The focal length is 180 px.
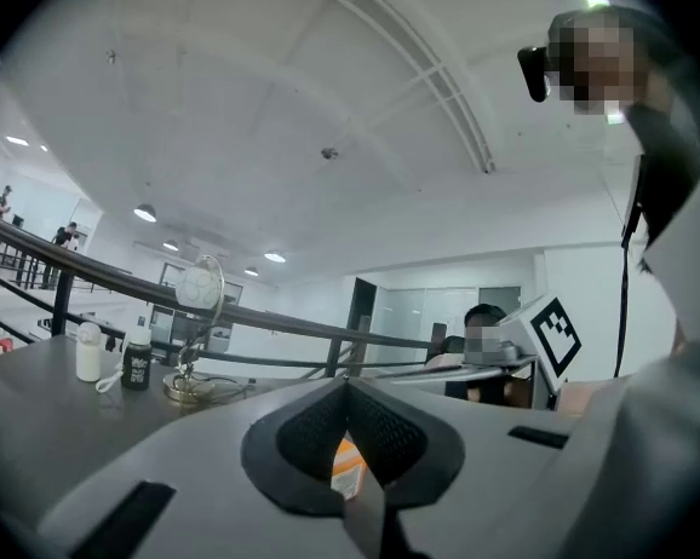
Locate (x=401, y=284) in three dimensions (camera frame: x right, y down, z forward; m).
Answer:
(1.421, 0.145, 4.939)

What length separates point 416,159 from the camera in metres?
2.430

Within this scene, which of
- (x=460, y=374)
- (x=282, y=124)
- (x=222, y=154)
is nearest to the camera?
(x=460, y=374)

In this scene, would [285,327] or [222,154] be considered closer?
[285,327]

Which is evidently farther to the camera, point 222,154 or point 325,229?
point 325,229

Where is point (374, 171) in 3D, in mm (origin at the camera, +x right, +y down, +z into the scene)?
(409, -1795, 2780)

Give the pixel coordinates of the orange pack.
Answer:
(348, 461)

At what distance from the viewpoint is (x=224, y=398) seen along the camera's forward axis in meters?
0.388

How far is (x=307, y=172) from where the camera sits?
9.650 feet

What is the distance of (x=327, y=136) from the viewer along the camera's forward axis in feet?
7.496

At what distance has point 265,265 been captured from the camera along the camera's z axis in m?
5.779

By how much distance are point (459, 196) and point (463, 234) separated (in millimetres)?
667

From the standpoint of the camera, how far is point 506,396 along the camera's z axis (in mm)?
92

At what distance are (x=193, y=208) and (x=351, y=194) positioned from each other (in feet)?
13.518

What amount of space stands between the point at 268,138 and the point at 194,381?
10.723ft

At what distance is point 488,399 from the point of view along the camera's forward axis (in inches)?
3.82

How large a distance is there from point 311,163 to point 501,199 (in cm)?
289.8

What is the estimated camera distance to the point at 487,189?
6.873 feet
